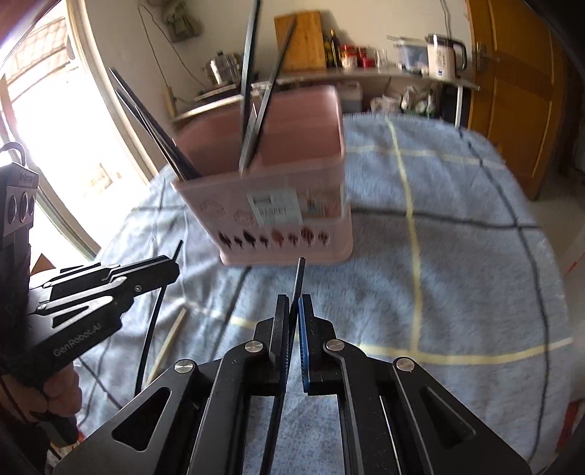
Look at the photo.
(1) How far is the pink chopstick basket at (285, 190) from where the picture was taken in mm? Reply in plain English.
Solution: In this image, the depth of the pink chopstick basket at (285, 190) is roughly 160 millimetres.
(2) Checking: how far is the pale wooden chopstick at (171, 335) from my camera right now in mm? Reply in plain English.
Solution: The pale wooden chopstick at (171, 335) is at a depth of 199 millimetres.
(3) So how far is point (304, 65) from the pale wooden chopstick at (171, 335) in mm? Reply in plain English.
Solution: The Euclidean distance from point (304, 65) to the pale wooden chopstick at (171, 335) measures 1549 millimetres.
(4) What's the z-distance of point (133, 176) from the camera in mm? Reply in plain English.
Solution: Point (133, 176) lies at roughly 1281 millimetres from the camera.
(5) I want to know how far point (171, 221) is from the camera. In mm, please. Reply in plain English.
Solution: Along the camera's viewing axis, point (171, 221) is 327 millimetres out.
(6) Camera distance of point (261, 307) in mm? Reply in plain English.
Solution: As far as I can tell, point (261, 307) is 202 millimetres from the camera.
